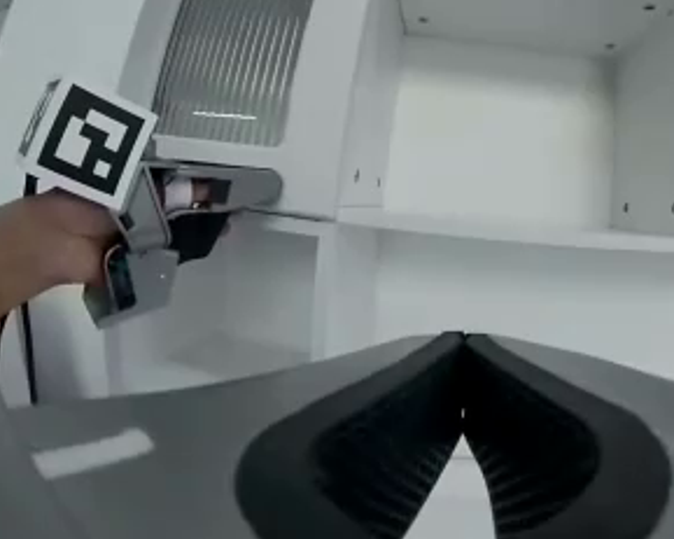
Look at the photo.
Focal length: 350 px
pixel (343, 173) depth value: 33.8cm
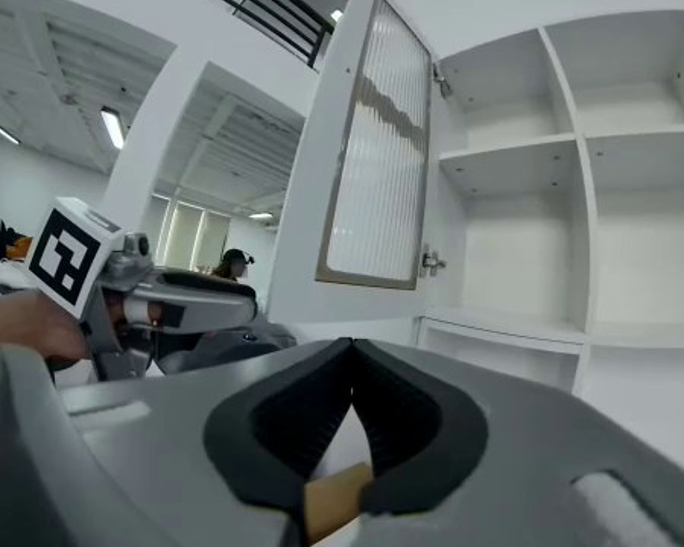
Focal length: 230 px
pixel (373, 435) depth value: 9.9cm
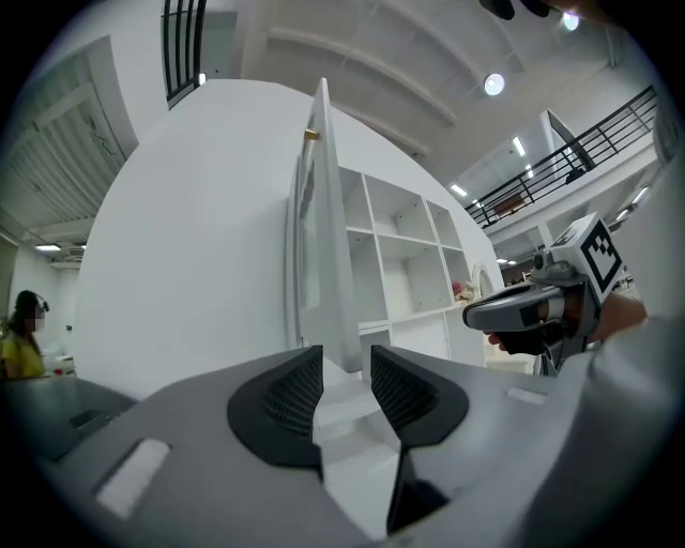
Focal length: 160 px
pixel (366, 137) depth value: 125.7cm
